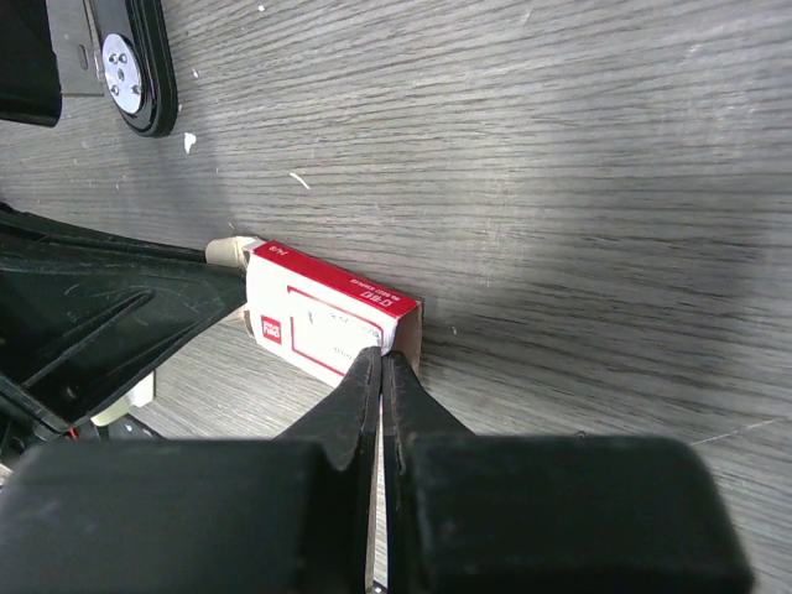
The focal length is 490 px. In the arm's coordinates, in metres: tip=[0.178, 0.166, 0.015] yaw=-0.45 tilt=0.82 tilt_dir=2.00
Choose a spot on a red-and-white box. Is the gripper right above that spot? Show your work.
Red-and-white box: pixel (314, 312)
Where the gripper would land: (399, 350)
Offset right in the image ~ -0.025 m
Offset up in the image ~ 0.010 m
Image right, in the arm's axes = (cos(yaw), sin(yaw)) = (cos(-0.45), sin(-0.45)) = (0.900, -0.435)
Image up, in the arm's axes = (-sin(yaw), cos(yaw)) = (0.435, 0.900)
Move = offset right * image right + offset up * image up = -0.025 * (0.900, -0.435) + 0.010 * (0.435, 0.900) = (-0.018, 0.020) m
New position = tip + move = (0.178, 0.166) + (-0.018, 0.020) = (0.160, 0.186) m
Distance to move = sqrt((-0.018)**2 + 0.020**2) = 0.027 m
Lined up (within 0.02 m)? 0.027 >= 0.02, so no
